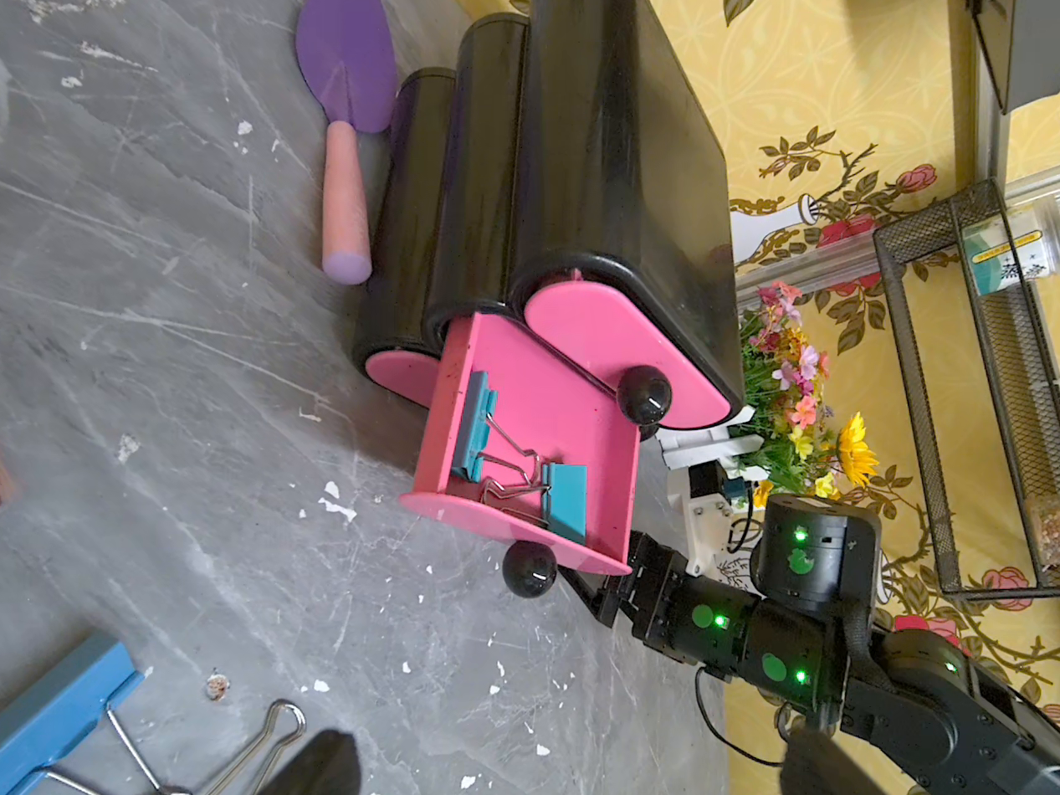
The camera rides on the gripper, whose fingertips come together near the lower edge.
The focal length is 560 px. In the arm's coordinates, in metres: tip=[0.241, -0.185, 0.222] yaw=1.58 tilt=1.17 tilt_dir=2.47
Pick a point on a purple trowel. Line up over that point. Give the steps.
Purple trowel: at (345, 64)
Spot straight below the gripper: (98, 703)
Offset right in the image ≈ 0.053 m
Offset up in the image ≈ 0.346 m
Image right, in the arm's axes = (cos(yaw), sin(yaw)) = (cos(1.58), sin(1.58)) = (-0.009, 1.000)
Image up, in the arm's axes = (-sin(yaw), cos(yaw)) = (-1.000, -0.009)
Move = offset right × image right + offset up × image up = 0.053 × (-0.009, 1.000) + 0.346 × (-1.000, -0.009) = (-0.346, 0.050) m
Target = tip + move = (0.241, -0.185) + (-0.346, 0.050) = (-0.105, -0.135) m
Length of the move = √((-0.346)² + 0.050²) = 0.350 m
Already lined up (within 0.02 m)? 0.350 ≥ 0.02, so no
